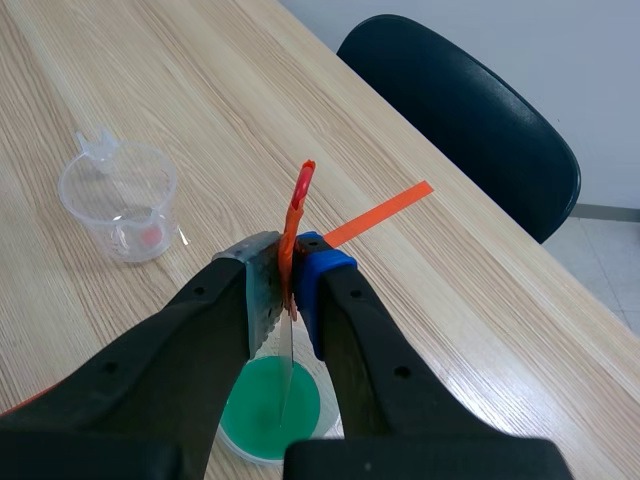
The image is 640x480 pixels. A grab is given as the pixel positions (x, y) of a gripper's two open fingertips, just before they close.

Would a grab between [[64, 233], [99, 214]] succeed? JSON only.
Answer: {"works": true}

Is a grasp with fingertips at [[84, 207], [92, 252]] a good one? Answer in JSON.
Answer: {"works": false, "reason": "finger_hits_object"}

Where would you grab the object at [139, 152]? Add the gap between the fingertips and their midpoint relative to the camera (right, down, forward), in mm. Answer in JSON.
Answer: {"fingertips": [[39, 214], [120, 189]], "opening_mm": 69, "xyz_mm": [-221, -33, 351]}

